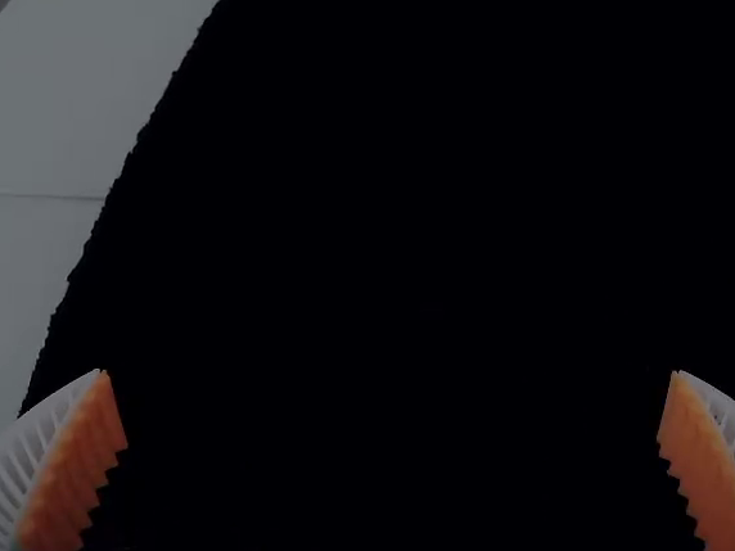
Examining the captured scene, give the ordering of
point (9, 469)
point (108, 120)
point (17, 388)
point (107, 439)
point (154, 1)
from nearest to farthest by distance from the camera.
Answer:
point (9, 469) < point (107, 439) < point (17, 388) < point (108, 120) < point (154, 1)

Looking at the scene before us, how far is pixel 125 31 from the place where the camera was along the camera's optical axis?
370mm

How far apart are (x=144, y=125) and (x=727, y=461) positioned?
0.978ft

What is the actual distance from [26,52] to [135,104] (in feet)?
0.425

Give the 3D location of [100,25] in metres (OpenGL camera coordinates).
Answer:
(-0.166, 0.153, -0.380)

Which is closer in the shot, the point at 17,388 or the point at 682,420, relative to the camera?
the point at 682,420

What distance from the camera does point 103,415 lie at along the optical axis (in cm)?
10.4

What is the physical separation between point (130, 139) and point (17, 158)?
0.231 ft

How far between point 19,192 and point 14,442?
0.839 feet

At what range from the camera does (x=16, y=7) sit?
0.422m

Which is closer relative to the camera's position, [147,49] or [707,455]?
[707,455]

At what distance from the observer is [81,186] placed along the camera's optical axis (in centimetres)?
30.0

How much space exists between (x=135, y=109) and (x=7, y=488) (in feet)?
0.913

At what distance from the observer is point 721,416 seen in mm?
95

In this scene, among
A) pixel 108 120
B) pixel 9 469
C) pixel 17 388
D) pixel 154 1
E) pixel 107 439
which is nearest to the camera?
pixel 9 469

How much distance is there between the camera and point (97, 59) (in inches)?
14.11

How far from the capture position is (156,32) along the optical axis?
364 mm

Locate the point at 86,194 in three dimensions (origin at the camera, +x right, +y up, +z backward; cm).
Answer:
(-12.8, 3.7, -29.7)

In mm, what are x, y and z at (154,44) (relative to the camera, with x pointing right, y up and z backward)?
(-119, 128, -358)

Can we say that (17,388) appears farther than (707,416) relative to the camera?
Yes

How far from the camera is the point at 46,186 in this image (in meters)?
0.304

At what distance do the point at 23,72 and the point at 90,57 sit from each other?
5.2cm

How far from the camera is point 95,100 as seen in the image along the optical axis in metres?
0.336
